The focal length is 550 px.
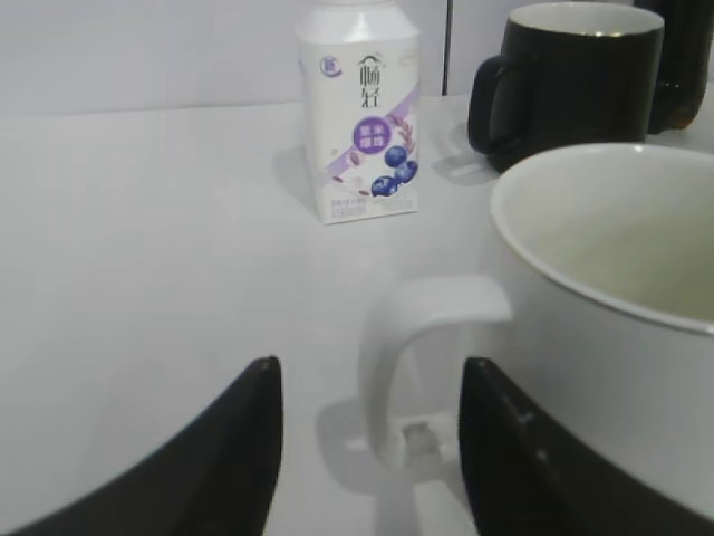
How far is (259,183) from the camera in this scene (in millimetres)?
333

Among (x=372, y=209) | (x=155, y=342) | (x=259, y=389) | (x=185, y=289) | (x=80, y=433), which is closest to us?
(x=259, y=389)

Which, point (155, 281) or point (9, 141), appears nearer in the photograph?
point (155, 281)

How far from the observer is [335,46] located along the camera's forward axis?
24.4 centimetres

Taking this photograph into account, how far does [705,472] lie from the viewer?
10.6cm

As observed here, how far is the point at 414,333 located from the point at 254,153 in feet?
0.906

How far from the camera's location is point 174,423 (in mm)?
184

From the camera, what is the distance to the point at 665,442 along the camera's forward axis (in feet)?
0.359

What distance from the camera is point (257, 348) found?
21.2 centimetres

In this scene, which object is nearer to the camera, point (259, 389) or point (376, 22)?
point (259, 389)

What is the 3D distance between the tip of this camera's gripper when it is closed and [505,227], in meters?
0.051

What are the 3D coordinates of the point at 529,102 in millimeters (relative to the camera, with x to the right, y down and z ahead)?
(93, -80, 300)

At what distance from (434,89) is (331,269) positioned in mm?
267

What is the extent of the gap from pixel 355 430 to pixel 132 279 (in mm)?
135

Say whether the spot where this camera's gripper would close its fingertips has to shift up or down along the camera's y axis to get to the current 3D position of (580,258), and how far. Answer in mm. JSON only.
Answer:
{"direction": "up", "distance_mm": 32}

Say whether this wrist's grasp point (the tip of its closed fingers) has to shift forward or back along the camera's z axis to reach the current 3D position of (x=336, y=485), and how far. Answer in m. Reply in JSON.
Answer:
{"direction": "forward", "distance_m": 0.043}

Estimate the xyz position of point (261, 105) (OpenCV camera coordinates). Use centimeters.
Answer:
(-7.9, -11.8, 45.3)

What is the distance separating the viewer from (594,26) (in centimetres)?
32.8

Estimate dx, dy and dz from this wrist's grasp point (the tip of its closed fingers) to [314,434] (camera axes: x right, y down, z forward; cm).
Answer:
(-1.7, 2.5, 5.8)

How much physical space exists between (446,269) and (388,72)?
0.095 metres

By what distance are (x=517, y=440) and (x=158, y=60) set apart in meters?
0.430

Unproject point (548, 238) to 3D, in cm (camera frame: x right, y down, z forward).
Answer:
(5.6, -0.3, 16.1)

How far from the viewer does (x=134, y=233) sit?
0.287 metres

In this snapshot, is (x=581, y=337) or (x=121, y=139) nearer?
(x=581, y=337)

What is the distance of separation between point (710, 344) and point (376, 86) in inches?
7.51

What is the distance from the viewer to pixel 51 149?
38.7cm

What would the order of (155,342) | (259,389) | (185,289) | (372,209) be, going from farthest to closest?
(372,209) → (185,289) → (155,342) → (259,389)
